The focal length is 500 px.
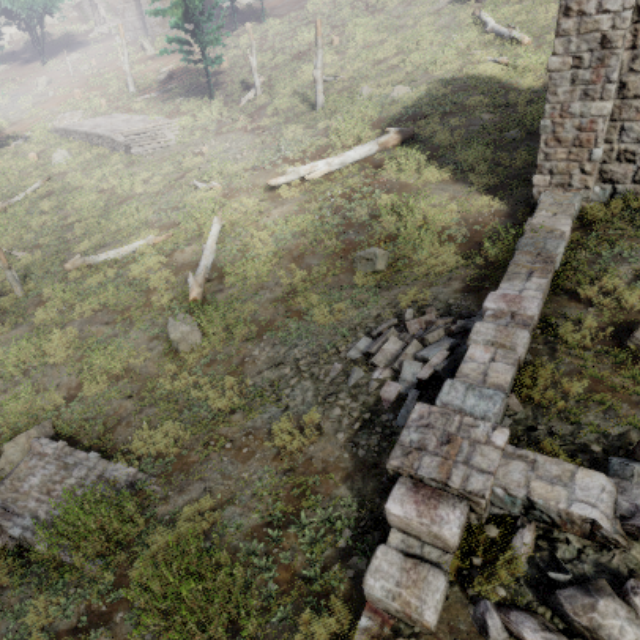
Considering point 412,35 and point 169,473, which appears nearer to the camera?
point 169,473

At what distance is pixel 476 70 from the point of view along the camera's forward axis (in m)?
22.6

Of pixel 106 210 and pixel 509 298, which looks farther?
pixel 106 210

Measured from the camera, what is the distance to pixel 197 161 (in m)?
24.1

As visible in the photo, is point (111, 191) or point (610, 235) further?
point (111, 191)

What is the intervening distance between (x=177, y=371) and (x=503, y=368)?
7269 mm

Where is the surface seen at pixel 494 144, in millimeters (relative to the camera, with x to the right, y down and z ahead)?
(5473, -5602, 17643)

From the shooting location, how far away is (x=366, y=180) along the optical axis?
17.5m

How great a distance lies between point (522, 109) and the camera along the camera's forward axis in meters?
19.1

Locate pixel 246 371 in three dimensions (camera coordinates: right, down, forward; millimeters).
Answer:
(-1739, 1205, 11431)

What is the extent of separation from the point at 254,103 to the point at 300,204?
15.8m

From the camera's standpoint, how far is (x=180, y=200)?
2031 centimetres

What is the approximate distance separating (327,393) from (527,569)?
462 centimetres

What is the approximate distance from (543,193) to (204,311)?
913 cm

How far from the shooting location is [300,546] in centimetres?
726

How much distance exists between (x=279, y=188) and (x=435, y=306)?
8.55 meters

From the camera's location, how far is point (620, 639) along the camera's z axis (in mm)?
5111

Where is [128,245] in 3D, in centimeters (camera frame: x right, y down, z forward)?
(-668, -256, 1696)

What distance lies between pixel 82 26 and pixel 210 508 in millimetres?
85767

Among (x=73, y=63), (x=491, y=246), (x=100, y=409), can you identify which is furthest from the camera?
(x=73, y=63)

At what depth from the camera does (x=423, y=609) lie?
569 centimetres

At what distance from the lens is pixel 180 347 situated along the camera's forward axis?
1252 cm

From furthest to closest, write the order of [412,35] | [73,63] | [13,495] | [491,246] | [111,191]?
[73,63], [412,35], [111,191], [491,246], [13,495]
